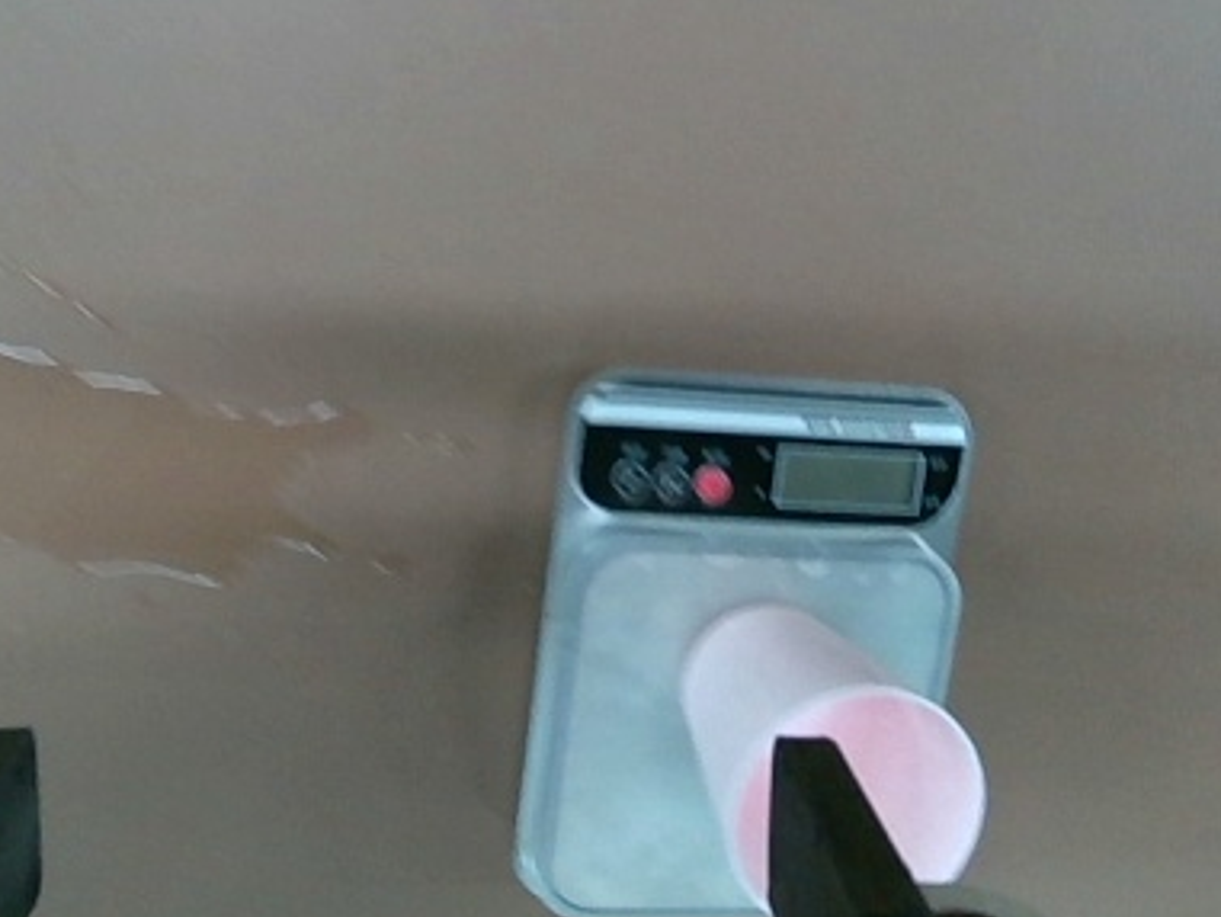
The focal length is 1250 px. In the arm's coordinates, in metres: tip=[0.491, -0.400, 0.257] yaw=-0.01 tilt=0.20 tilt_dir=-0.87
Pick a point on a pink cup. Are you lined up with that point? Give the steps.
Pink cup: pixel (773, 678)
Going straight down, the gripper lands at: (355, 297)
Gap right in the image ≈ 0.119 m
Gap up in the image ≈ -0.104 m
Image right, in the arm's axes = (cos(yaw), sin(yaw)) = (cos(-0.01), sin(-0.01)) = (1.000, -0.010)
Image up, in the arm's axes = (-sin(yaw), cos(yaw)) = (0.010, 1.000)
Move = gap right × image right + gap up × image up = 0.119 × (1.000, -0.010) + (-0.104) × (0.010, 1.000) = (0.118, -0.105) m
Target = tip + move = (0.491, -0.400) + (0.118, -0.105) = (0.609, -0.505) m
Distance to move = √(0.118² + (-0.105)²) = 0.158 m
Lined up (within 0.02 m)? 0.158 ≥ 0.02, so no
